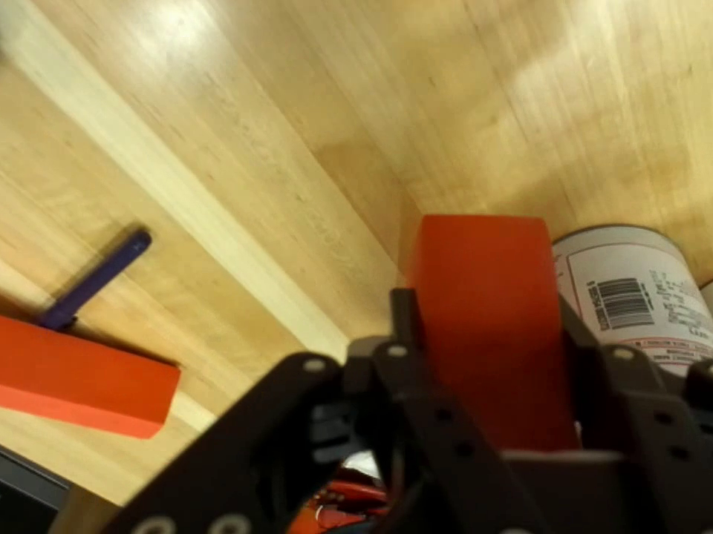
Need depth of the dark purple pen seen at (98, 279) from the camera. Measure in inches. ~11.1 inches.
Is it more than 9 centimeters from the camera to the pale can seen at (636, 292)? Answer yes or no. Yes.
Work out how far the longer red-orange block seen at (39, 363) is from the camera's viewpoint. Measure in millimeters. ~294 millimeters.
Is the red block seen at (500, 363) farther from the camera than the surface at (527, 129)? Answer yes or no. No.
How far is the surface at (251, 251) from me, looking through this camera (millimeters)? ~267 millimeters.
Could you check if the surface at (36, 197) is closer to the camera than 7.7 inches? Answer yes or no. No.
